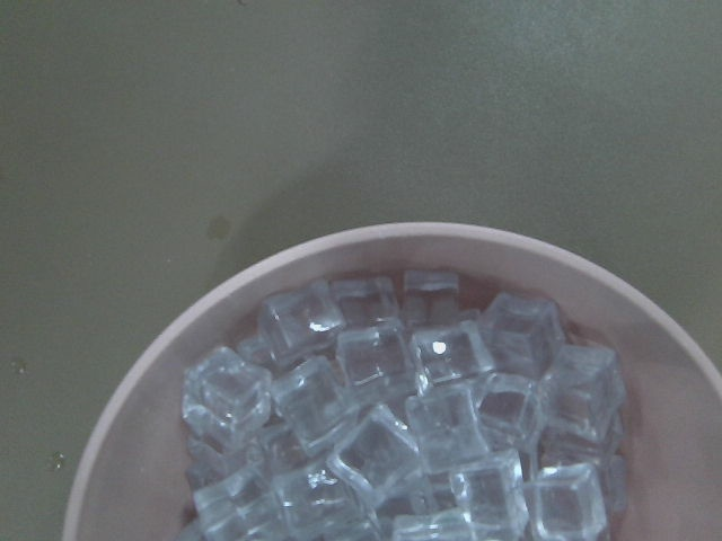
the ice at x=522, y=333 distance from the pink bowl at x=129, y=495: 5.6 in
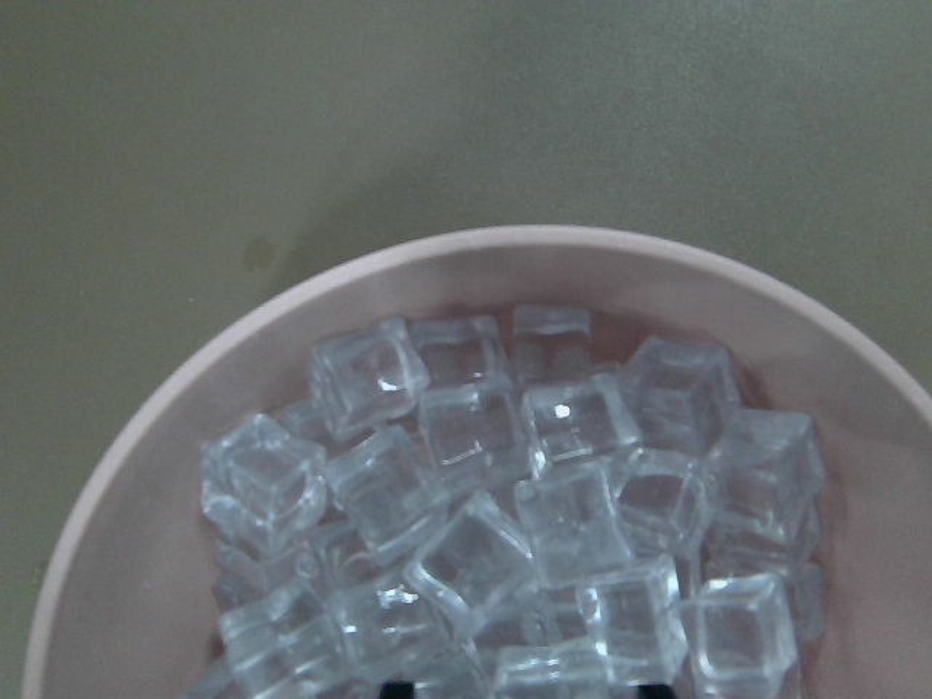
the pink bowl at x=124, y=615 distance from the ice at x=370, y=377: 3.1 in
